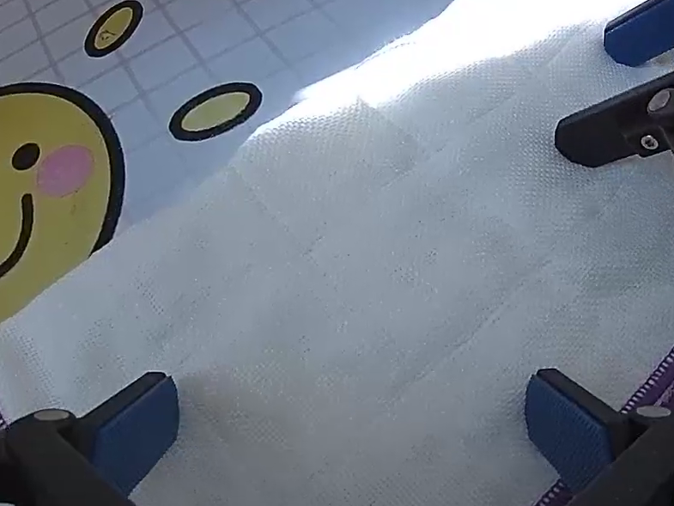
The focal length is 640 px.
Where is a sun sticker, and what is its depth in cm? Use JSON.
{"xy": [224, 107], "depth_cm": 21.3}
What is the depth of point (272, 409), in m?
0.156
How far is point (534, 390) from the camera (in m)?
0.140
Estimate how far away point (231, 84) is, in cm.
21.8
